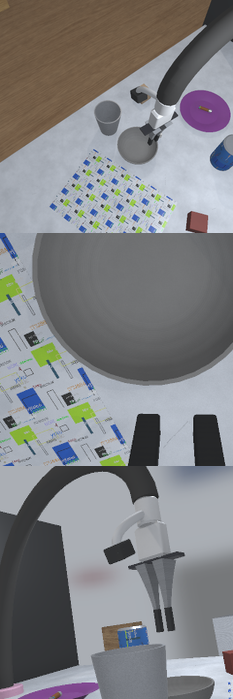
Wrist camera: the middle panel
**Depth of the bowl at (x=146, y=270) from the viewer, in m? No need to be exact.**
0.21 m

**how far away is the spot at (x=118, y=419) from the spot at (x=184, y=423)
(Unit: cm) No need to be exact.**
5 cm

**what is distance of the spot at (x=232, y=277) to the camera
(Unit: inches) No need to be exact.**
8 in

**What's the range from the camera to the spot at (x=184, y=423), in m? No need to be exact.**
0.26 m

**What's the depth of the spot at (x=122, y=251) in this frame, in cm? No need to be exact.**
21 cm

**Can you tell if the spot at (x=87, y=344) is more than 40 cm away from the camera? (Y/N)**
N

